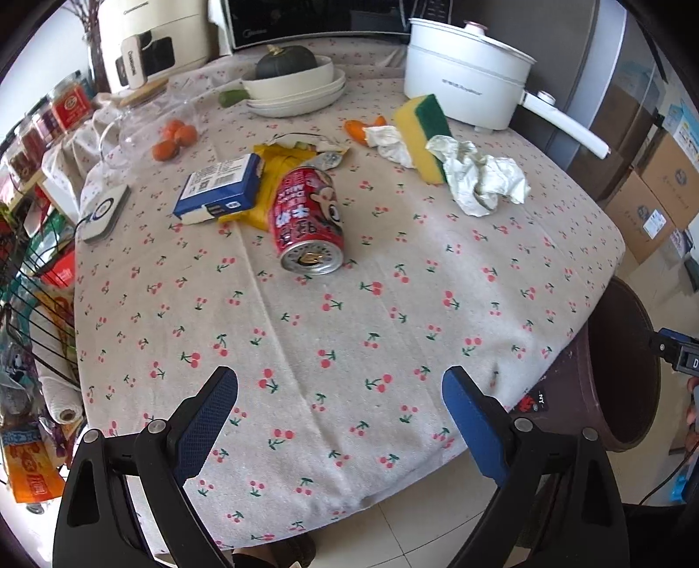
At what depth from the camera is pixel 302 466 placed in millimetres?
146

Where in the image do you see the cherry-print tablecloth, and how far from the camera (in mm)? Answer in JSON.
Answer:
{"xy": [341, 332], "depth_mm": 192}

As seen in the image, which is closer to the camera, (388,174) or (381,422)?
(381,422)

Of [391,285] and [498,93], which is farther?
[498,93]

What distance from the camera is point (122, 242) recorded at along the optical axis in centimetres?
23.2

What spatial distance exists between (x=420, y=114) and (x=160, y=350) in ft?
1.001

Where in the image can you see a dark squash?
(286, 63)

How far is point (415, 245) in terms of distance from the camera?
230 mm

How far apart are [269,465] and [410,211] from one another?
246mm

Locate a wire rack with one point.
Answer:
[35,306]

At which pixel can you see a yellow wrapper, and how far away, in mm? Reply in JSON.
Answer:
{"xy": [279, 166], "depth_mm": 253}

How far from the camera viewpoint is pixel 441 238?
9.00 inches

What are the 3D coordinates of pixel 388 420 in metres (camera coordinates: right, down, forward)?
(0.031, 0.083, 0.162)

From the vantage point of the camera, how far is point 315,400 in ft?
0.551

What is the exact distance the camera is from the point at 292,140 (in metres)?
0.258

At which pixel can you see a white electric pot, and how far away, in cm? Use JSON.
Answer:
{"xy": [462, 83], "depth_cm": 28.6}

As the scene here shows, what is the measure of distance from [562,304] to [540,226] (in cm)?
10.2

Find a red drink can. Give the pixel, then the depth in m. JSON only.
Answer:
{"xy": [307, 219], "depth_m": 0.180}

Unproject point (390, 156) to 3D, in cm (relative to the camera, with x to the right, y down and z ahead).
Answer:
(5.5, -15.6, 27.2)

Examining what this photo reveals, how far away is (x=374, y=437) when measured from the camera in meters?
0.156

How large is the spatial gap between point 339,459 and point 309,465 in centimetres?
2.0

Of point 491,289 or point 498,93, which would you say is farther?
point 498,93

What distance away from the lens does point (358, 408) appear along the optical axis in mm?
166
